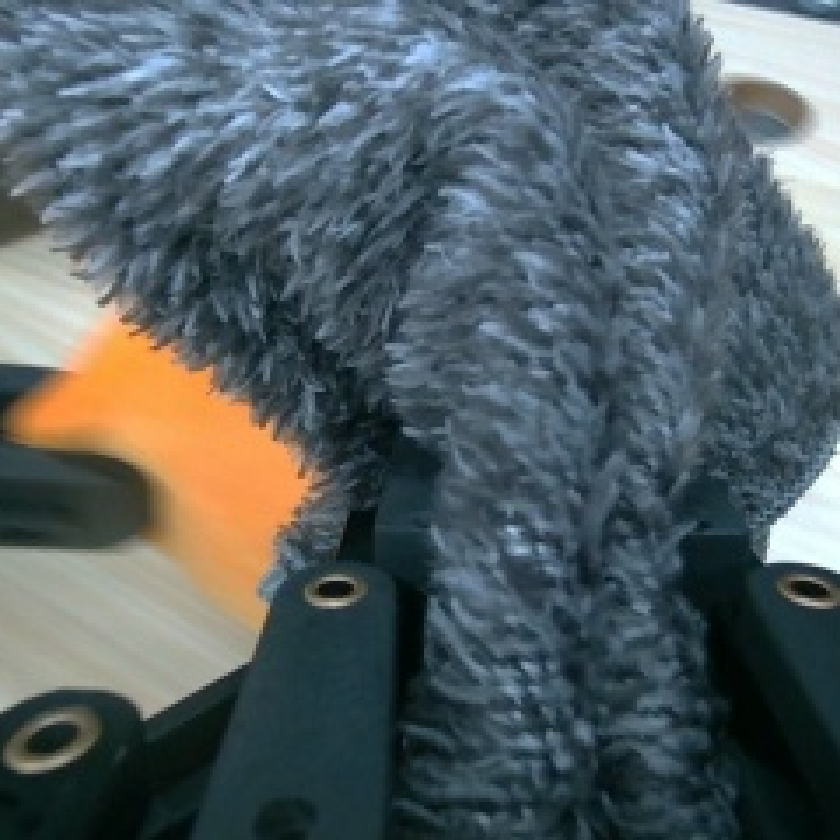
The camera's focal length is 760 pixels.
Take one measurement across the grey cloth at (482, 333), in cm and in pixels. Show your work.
True size: about 6.4 cm
Endpoints: (297, 446), (767, 162)
Size in the image = sqrt((767 - 297)^2 + (446 - 162)^2) = 549 px
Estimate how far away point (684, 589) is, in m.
0.078
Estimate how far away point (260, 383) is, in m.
0.089
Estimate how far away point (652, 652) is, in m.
0.072
